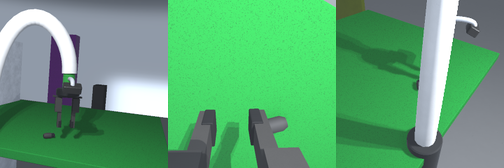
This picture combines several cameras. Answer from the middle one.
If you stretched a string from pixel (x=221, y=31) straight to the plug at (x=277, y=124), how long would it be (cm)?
Just about 13.3 centimetres.

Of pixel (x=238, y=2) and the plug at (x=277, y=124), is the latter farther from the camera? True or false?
True.

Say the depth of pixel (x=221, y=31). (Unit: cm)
It's 18.0 centimetres away.

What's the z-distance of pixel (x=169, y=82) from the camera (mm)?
Close to 191 millimetres.

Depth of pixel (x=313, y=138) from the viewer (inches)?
It's about 9.9 inches away.

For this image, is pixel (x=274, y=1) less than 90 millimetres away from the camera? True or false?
False.

